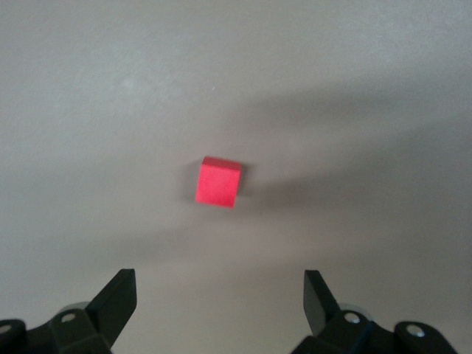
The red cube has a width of 3.7 cm.
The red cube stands 3.1 cm high.
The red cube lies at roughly 26.1 cm from the camera.
